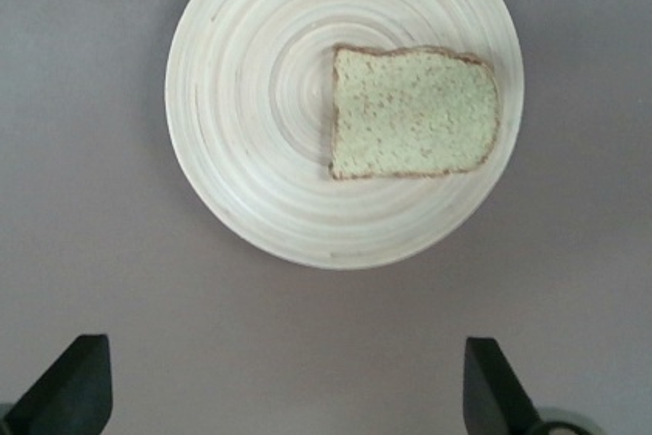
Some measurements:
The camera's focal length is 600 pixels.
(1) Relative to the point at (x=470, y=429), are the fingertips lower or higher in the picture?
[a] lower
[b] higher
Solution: b
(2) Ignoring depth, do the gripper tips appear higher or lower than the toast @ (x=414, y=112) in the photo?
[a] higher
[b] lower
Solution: b
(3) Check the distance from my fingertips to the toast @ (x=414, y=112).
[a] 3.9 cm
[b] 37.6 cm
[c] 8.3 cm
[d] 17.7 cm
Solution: b
